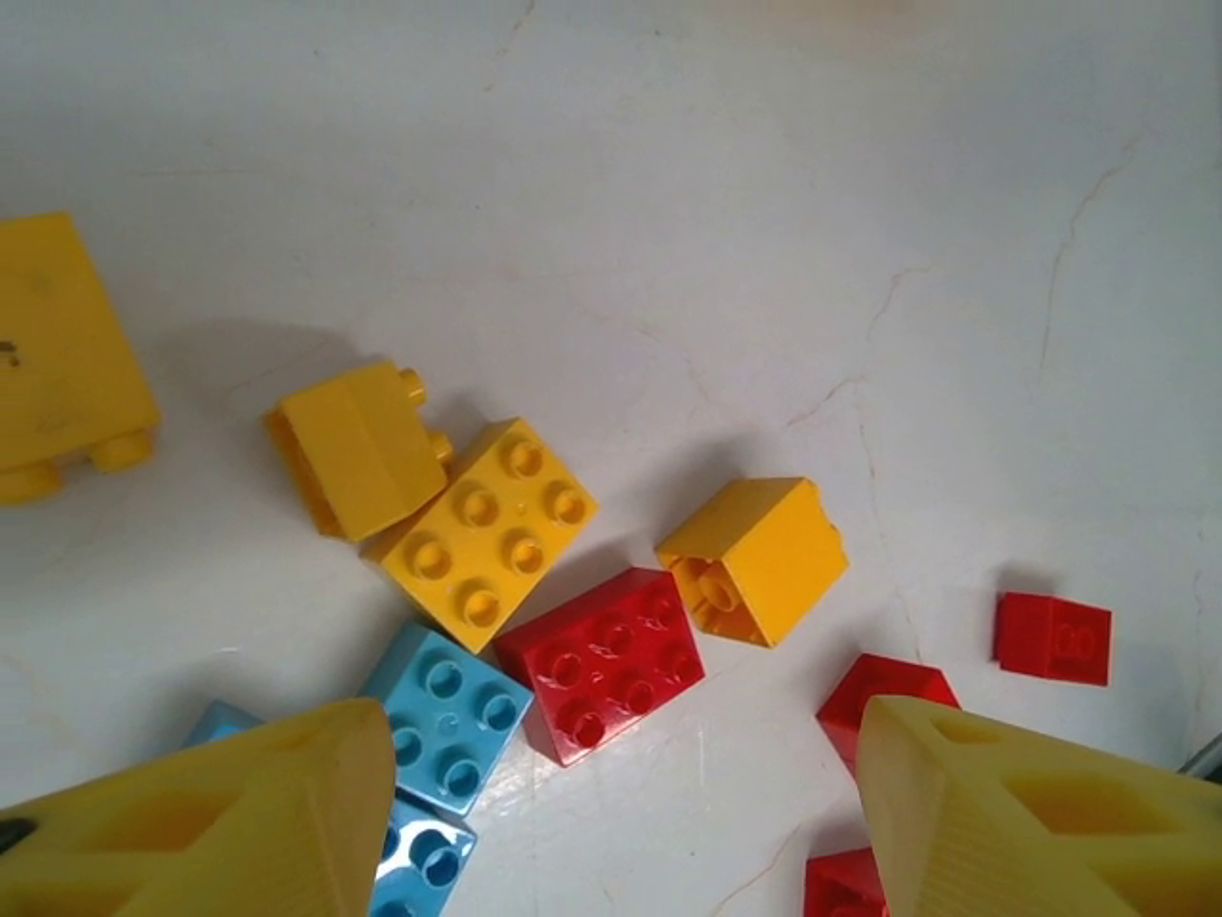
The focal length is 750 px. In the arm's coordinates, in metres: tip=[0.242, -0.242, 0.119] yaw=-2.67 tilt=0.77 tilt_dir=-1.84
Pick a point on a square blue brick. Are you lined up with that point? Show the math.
Square blue brick: at (455, 711)
Going straight down, the gripper lands at: (408, 647)
Offset right in the image ≈ 0.010 m
Offset up in the image ≈ -0.015 m
Image right, in the arm's axes = (cos(yaw), sin(yaw)) = (cos(-2.67), sin(-2.67)) = (-0.891, -0.454)
Image up, in the arm's axes = (-sin(yaw), cos(yaw)) = (0.454, -0.891)
Move = offset right × image right + offset up × image up = 0.010 × (-0.891, -0.454) + (-0.015) × (0.454, -0.891) = (-0.016, 0.009) m
Goal = tip + move = (0.242, -0.242) + (-0.016, 0.009) = (0.226, -0.233) m
Length of the move = √((-0.016)² + 0.009²) = 0.018 m
Lined up (within 0.02 m)? 0.018 < 0.02, so yes
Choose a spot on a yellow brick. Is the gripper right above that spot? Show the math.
Yellow brick: at (468, 558)
Going straight down, the gripper lands at: (408, 647)
Offset right in the image ≈ 0.012 m
Offset up in the image ≈ 0.020 m
Image right, in the arm's axes = (cos(yaw), sin(yaw)) = (cos(-2.67), sin(-2.67)) = (-0.891, -0.454)
Image up, in the arm's axes = (-sin(yaw), cos(yaw)) = (0.454, -0.891)
Move = offset right × image right + offset up × image up = 0.012 × (-0.891, -0.454) + 0.020 × (0.454, -0.891) = (-0.002, -0.023) m
Goal = tip + move = (0.242, -0.242) + (-0.002, -0.023) = (0.240, -0.265) m
Length of the move = √((-0.002)² + (-0.023)²) = 0.023 m
Lined up (within 0.02 m)? 0.023 ≥ 0.02, so no
